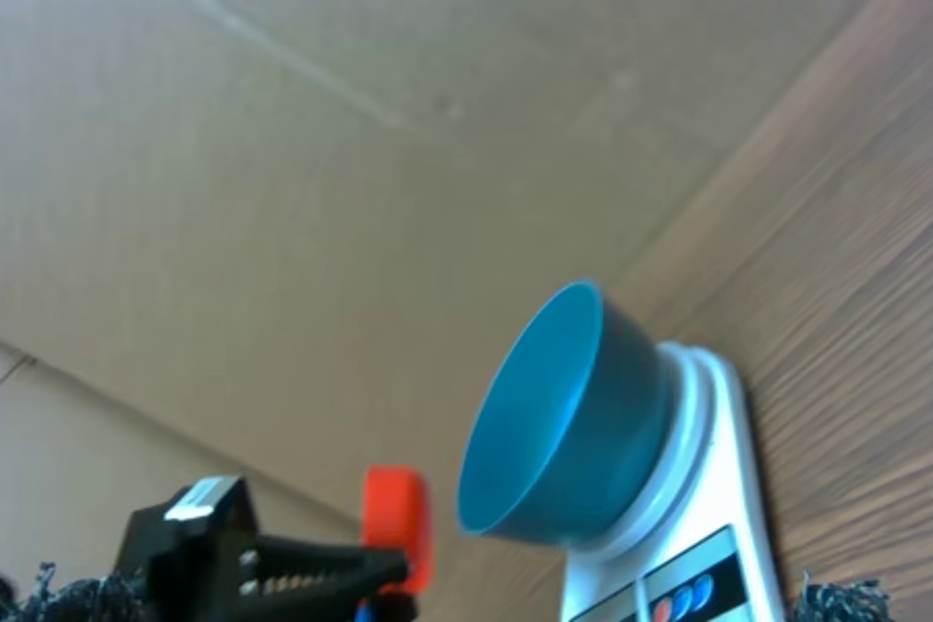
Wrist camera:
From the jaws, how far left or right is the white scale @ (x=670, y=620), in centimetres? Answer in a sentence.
Taken left-right from the claw, the white scale @ (x=670, y=620) is located 10 centimetres to the right.
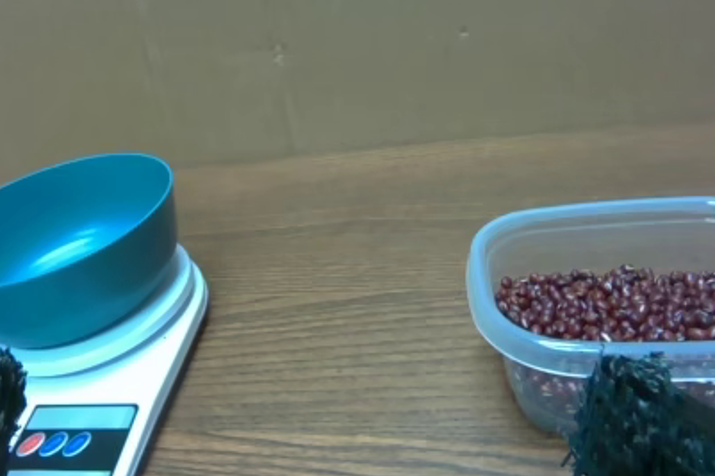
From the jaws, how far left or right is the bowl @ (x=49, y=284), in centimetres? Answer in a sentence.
Taken left-right from the claw, the bowl @ (x=49, y=284) is located 14 centimetres to the left.
